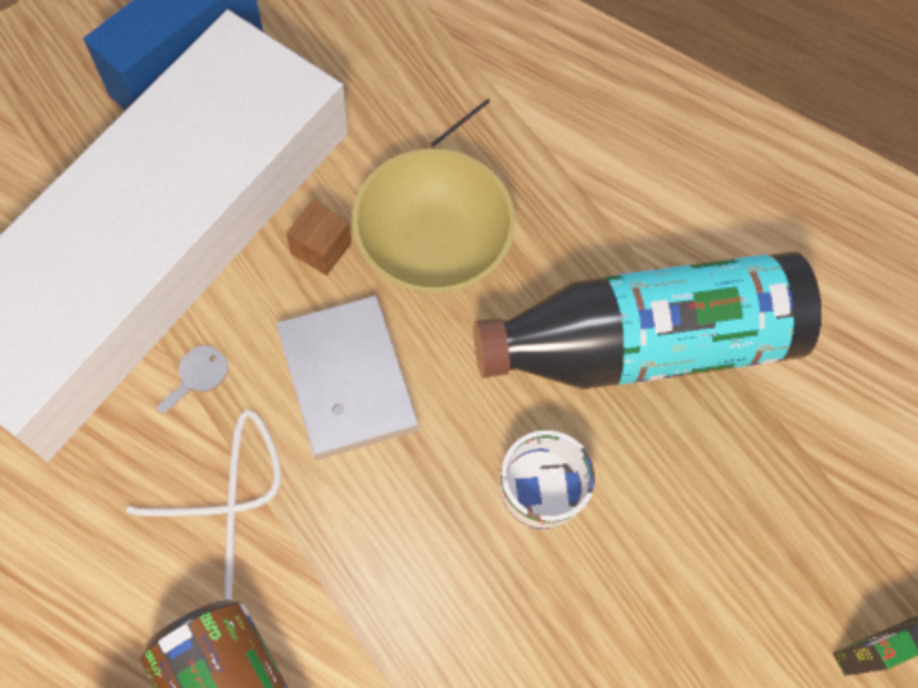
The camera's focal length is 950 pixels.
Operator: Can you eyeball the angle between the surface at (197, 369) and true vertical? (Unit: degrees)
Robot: 90
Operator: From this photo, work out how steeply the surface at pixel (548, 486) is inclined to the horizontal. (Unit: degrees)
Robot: 0
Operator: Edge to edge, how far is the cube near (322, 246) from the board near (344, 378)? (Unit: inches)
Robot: 1.0
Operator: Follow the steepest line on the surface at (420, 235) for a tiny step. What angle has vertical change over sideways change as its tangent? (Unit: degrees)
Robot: 0
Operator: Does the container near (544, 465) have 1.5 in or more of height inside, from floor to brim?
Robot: No.
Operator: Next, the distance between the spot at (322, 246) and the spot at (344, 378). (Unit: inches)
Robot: 2.9
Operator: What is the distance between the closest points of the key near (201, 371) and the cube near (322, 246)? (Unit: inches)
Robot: 2.8
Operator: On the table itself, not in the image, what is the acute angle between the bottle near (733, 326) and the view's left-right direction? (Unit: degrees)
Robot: 10
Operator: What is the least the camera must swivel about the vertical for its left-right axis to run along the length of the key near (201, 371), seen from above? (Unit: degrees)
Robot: 48
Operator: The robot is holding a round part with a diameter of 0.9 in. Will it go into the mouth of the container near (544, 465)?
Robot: Yes.
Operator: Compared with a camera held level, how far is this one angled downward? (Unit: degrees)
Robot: 66
